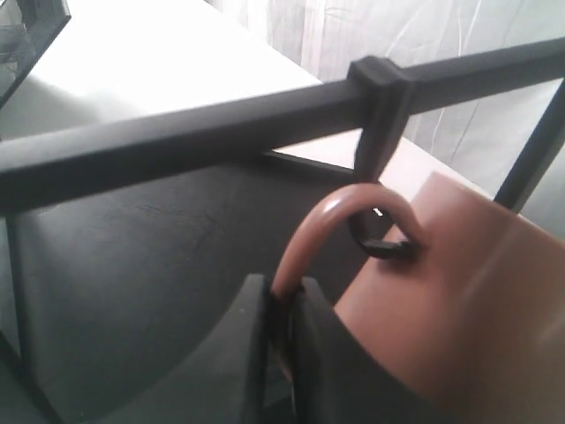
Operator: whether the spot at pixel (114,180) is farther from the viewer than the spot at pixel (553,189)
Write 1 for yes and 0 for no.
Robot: 0
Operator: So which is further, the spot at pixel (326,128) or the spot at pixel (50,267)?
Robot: the spot at pixel (50,267)
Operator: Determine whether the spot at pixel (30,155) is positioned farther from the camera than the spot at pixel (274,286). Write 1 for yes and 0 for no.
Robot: 0
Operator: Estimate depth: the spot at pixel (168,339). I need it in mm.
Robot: 216mm
